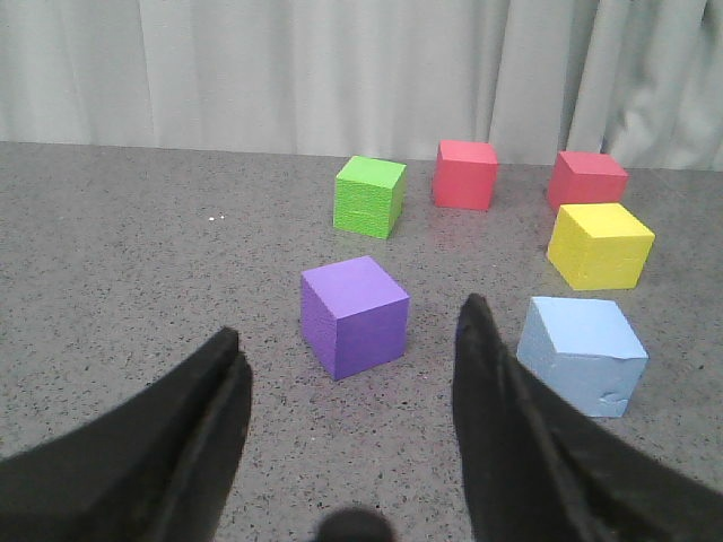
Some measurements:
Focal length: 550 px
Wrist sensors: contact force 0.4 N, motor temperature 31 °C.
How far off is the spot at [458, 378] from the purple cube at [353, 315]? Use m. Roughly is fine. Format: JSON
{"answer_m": 0.25}
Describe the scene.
Several colored blocks sit on a speckled gray surface, with a pale curtain-like backdrop behind them. The blocks are red, green, yellow, purple and light blue. Dark, blurry gripper fingers reach in from the bottom of the view.
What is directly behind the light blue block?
It is a yellow block.
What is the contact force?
0.4 N
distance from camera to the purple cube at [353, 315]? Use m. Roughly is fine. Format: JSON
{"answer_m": 0.38}
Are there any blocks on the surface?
Yes, there are.
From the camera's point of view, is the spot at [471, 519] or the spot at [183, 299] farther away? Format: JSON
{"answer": "spot at [183, 299]"}
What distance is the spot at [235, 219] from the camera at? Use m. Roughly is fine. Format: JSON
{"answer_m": 0.59}
